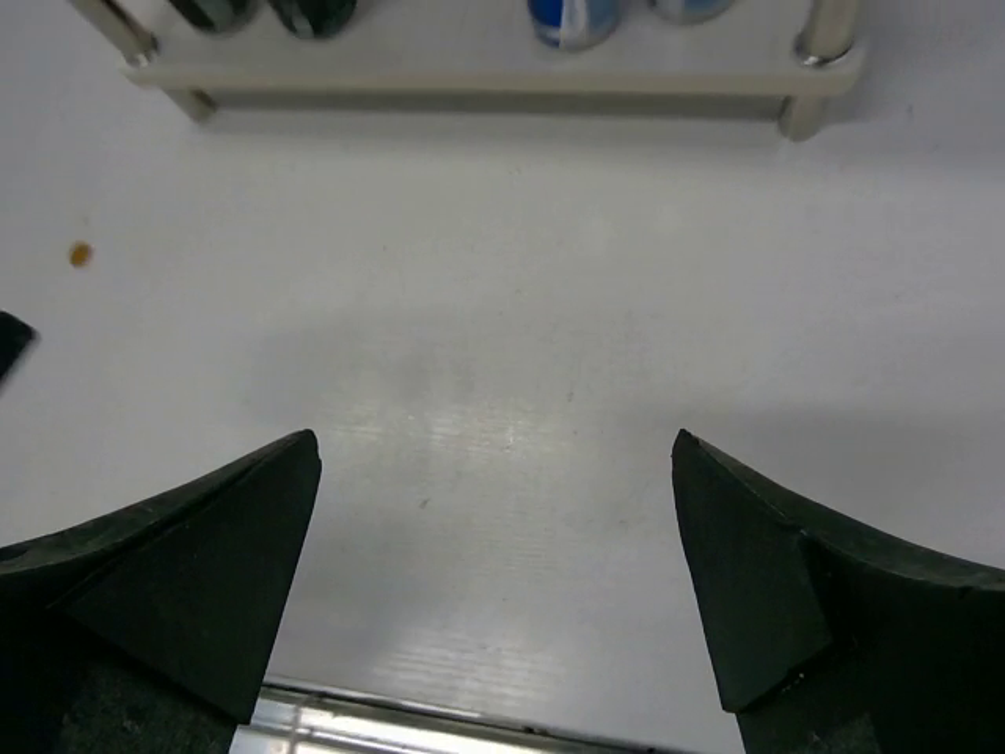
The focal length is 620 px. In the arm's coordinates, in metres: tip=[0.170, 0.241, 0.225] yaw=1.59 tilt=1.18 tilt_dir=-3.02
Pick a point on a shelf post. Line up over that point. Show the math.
Shelf post: pixel (825, 40)
Where the gripper would land: (605, 512)
Offset right in the picture ≈ 0.129 m
Offset up in the picture ≈ 0.224 m
Picture right, in the arm's axes = (cos(yaw), sin(yaw)) = (cos(1.59), sin(1.59)) = (-0.019, 1.000)
Picture up, in the arm's axes = (-sin(yaw), cos(yaw)) = (-1.000, -0.019)
Move = offset right * picture right + offset up * picture up = 0.129 * (-0.019, 1.000) + 0.224 * (-1.000, -0.019) = (-0.226, 0.125) m
New position = tip + move = (0.170, 0.241) + (-0.226, 0.125) = (-0.056, 0.366) m
Distance to move = sqrt((-0.226)^2 + 0.125^2) = 0.258 m
Lined up to begin with (within 0.02 m)? 0.258 >= 0.02, so no
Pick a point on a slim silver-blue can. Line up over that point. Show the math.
Slim silver-blue can: pixel (584, 27)
Where the gripper would land: (605, 512)
Offset right in the picture ≈ 0.009 m (measured in the arm's xy plane; from this camera angle, the point appears left of the landing spot)
Offset up in the picture ≈ 0.261 m
Picture right, in the arm's axes = (cos(yaw), sin(yaw)) = (cos(1.59), sin(1.59)) = (-0.019, 1.000)
Picture up, in the arm's axes = (-sin(yaw), cos(yaw)) = (-1.000, -0.019)
Move = offset right * picture right + offset up * picture up = 0.009 * (-0.019, 1.000) + 0.261 * (-1.000, -0.019) = (-0.261, 0.004) m
New position = tip + move = (0.170, 0.241) + (-0.261, 0.004) = (-0.091, 0.245) m
Distance to move = sqrt((-0.261)^2 + 0.004^2) = 0.261 m
Lined up to begin with (within 0.02 m)? 0.261 >= 0.02, so no
